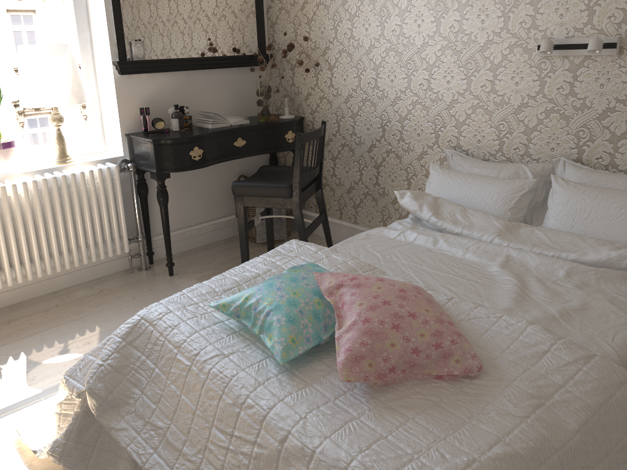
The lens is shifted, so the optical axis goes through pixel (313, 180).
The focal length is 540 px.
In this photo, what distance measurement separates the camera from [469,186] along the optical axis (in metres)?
2.42

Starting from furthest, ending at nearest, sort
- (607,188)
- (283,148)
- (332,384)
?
(283,148)
(607,188)
(332,384)

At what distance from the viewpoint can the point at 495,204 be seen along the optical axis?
2312mm

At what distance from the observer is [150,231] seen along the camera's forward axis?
3.33m

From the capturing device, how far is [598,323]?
153 centimetres

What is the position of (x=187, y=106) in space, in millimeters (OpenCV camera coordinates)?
(-800, -474, 3435)

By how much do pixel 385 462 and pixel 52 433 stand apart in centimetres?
130

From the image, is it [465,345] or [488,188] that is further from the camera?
[488,188]

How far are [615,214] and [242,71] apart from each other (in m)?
2.48

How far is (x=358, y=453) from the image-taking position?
1048mm

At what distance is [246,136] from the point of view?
332cm

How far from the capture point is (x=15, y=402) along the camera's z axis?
6.78 feet

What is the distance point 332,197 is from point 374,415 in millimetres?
2471

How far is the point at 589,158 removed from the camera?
2.32m

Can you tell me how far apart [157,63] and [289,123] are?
881 mm

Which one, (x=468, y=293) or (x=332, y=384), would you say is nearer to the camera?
(x=332, y=384)

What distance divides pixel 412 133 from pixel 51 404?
2.13 m

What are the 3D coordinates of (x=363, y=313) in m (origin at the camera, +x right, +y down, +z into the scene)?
(0.12, 0.32, 1.31)

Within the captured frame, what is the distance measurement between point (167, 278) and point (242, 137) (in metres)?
0.94

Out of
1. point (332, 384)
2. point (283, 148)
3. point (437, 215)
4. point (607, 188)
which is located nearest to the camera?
point (332, 384)

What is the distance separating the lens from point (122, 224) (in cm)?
309

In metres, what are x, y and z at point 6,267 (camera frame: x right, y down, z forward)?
(-1.54, 0.43, 2.71)

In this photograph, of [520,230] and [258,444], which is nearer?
[258,444]
